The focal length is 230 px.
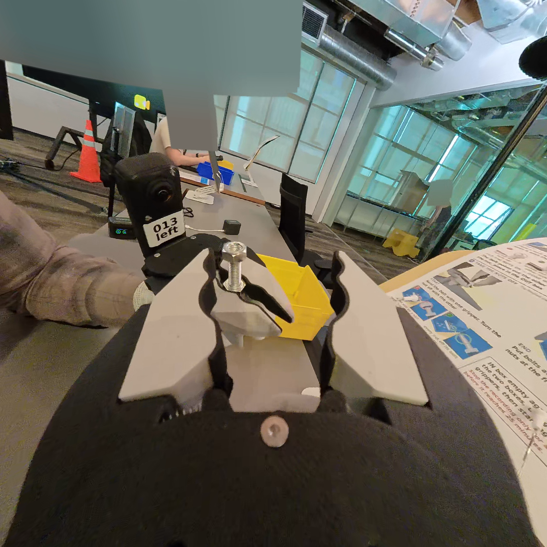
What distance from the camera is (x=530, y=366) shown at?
0.234 meters

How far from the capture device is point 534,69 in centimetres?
122.5

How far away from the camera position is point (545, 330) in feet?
0.821

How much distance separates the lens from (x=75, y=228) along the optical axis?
197.5cm

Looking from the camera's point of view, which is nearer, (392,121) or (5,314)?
(5,314)

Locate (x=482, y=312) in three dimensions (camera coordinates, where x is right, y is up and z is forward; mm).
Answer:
(267, -49, 293)

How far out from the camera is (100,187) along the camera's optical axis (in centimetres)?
297.2

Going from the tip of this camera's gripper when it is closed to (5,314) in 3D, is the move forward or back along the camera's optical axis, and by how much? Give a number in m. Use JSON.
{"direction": "forward", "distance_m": 0.207}

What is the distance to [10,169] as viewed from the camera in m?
2.543

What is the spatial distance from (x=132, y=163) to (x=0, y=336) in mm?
372

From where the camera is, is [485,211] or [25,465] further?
[485,211]

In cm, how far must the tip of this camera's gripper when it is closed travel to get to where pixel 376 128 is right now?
596.2

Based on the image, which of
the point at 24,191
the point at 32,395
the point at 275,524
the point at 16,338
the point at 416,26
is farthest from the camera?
the point at 416,26

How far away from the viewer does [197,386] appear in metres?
0.067

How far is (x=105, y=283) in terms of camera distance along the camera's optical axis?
11.80 inches

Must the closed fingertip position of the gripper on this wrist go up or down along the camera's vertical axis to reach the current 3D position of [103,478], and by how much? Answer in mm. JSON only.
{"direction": "down", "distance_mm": 53}

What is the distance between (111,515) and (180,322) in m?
0.049

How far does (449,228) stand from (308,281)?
56.27 inches

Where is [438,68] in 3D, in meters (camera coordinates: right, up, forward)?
(2.235, 2.784, 3.117)

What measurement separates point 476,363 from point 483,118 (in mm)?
5701

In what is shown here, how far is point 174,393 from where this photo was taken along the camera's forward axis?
0.200 ft

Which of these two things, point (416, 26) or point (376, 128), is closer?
point (416, 26)

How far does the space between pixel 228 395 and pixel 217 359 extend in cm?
33.9

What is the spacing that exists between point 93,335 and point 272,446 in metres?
0.448

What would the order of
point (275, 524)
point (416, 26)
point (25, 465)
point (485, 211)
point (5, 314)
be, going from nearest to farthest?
point (275, 524)
point (25, 465)
point (5, 314)
point (416, 26)
point (485, 211)

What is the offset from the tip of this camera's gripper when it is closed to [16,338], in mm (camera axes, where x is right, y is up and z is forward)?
(-377, -110, 184)

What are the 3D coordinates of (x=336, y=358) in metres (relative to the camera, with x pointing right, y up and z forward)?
(0.019, -0.026, 0.070)
